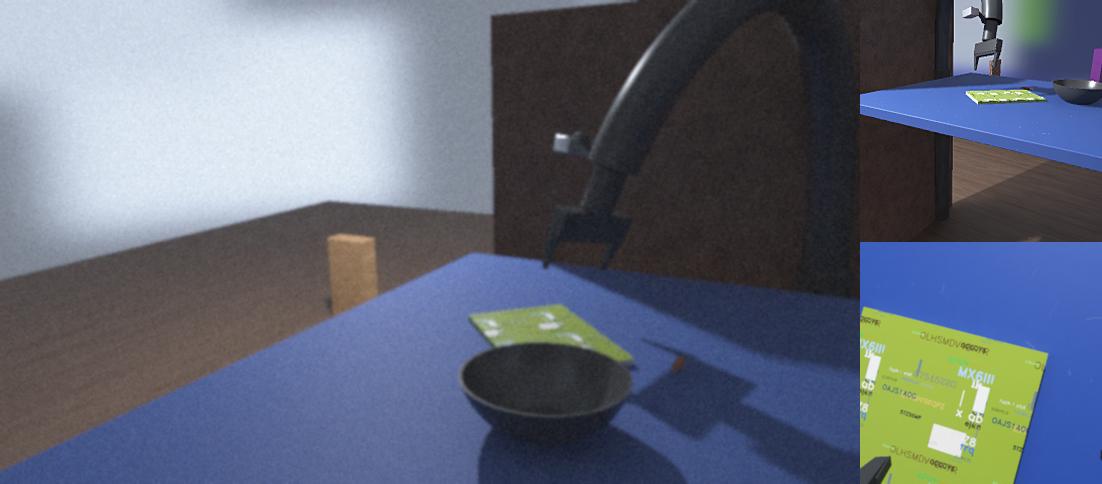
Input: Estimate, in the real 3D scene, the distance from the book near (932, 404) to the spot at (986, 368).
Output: 5.1 cm
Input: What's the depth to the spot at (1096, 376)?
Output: 23.5 cm
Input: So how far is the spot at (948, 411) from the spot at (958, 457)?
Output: 3.6 cm
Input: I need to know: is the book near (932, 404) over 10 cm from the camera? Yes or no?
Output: Yes
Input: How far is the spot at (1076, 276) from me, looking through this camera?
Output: 24.2 cm
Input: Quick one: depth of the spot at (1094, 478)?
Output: 23.3 cm
